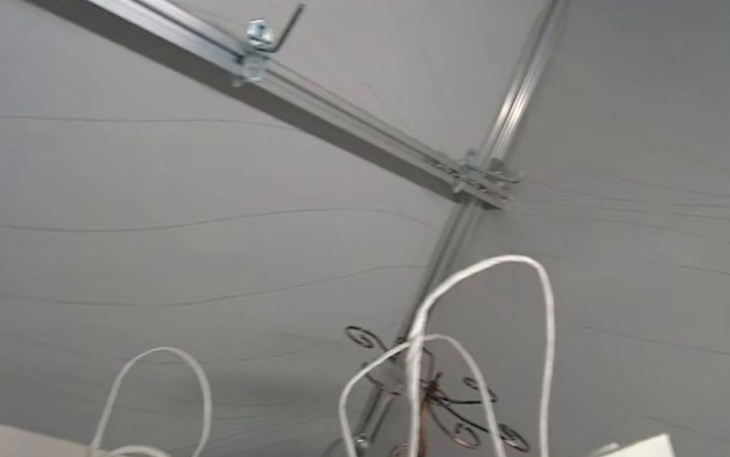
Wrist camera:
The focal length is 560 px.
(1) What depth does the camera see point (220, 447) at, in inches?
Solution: 32 in
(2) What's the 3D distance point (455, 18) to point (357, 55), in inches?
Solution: 7 in
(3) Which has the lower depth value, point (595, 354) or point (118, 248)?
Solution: point (118, 248)
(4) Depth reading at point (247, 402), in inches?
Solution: 32 in
